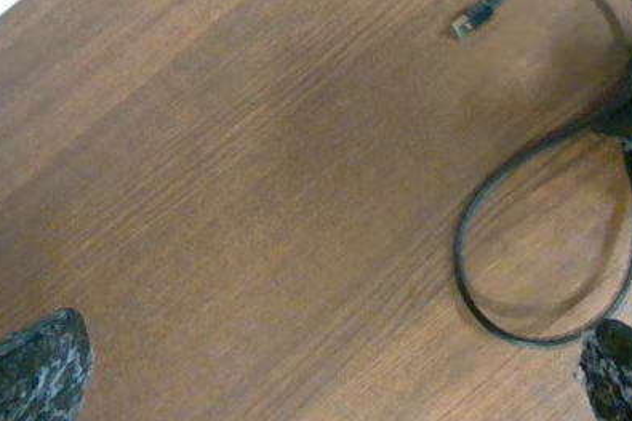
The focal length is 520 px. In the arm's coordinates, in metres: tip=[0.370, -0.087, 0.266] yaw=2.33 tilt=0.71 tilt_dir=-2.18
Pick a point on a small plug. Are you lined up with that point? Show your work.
Small plug: pixel (477, 15)
Going straight down, the gripper lands at: (414, 302)
Offset right in the picture ≈ 0.052 m
Offset up in the picture ≈ 0.212 m
Picture right, in the arm's axes = (cos(yaw), sin(yaw)) = (cos(2.33), sin(2.33)) = (-0.688, 0.725)
Picture up, in the arm's axes = (-sin(yaw), cos(yaw)) = (-0.725, -0.688)
Move = offset right × picture right + offset up × picture up = 0.052 × (-0.688, 0.725) + 0.212 × (-0.725, -0.688) = (-0.189, -0.108) m
New position = tip + move = (0.370, -0.087) + (-0.189, -0.108) = (0.181, -0.195) m
Distance to move = √((-0.189)² + (-0.108)²) = 0.218 m
Lined up (within 0.02 m)? 0.218 ≥ 0.02, so no
